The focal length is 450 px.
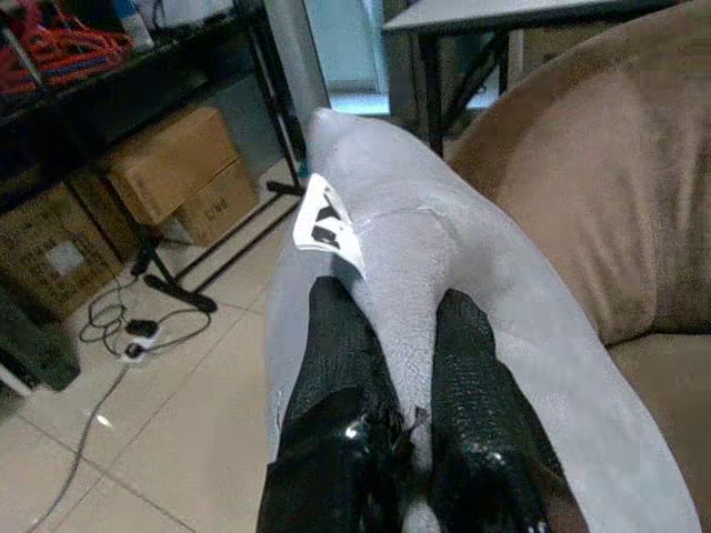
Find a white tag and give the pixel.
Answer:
(324, 225)

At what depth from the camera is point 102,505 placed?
962 millimetres

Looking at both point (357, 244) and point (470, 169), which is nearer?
point (357, 244)

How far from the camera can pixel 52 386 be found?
1223mm

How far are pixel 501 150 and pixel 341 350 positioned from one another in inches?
19.22

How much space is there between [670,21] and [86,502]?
51.69 inches

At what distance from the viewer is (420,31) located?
75.5 centimetres

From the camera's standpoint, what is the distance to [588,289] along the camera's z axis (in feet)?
1.646

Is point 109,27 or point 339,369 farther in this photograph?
point 109,27

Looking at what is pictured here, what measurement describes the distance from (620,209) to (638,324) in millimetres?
157

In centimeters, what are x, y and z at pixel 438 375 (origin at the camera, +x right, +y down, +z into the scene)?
(1.1, 1.6, 6.3)

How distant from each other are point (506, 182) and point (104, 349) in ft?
4.179

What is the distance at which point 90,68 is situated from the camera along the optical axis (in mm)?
1064

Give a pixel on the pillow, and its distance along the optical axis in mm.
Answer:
(446, 251), 83 mm

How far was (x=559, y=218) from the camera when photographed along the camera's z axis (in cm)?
48.1

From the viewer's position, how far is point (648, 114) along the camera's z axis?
1.605ft

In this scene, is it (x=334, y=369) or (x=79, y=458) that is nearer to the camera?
(x=334, y=369)

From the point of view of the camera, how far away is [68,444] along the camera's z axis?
1099mm

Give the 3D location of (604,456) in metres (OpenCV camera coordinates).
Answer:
(0.055, 0.043, 0.101)
